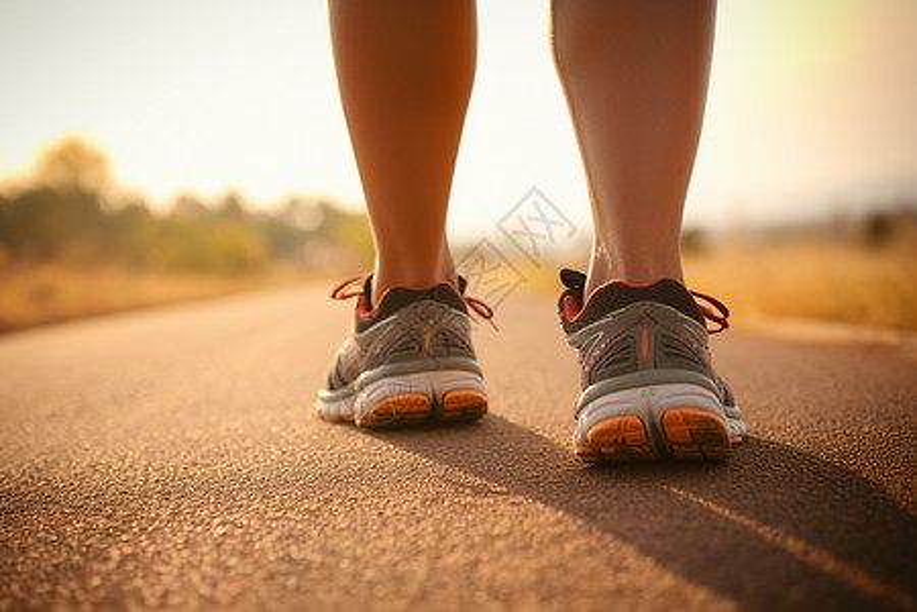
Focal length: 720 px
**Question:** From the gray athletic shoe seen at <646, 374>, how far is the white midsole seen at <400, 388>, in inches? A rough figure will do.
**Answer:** 7 in

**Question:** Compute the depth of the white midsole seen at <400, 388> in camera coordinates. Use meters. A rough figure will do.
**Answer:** 0.48 m

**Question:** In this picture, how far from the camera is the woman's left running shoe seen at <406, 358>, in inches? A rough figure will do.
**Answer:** 19 in

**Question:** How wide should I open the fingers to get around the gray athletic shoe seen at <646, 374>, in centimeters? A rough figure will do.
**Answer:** 9 cm

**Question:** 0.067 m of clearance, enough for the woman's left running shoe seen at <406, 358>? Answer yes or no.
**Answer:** No

